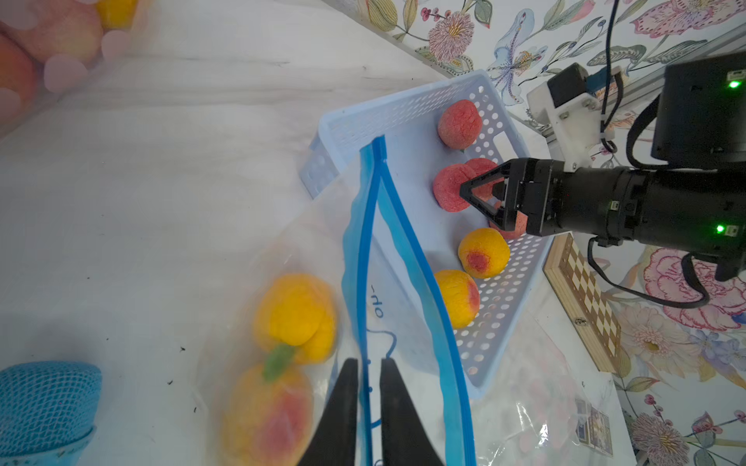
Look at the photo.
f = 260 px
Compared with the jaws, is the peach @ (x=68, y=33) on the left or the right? Left.
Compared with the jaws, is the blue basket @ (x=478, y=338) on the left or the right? Right.
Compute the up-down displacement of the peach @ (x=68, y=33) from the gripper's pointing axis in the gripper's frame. 11.6 cm up.
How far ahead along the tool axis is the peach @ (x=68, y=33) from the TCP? About 13.5 cm.
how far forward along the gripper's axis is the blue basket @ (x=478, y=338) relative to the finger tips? About 13.0 cm.
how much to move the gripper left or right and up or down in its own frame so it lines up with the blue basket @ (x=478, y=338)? 11.2 cm right, 13.0 cm down.
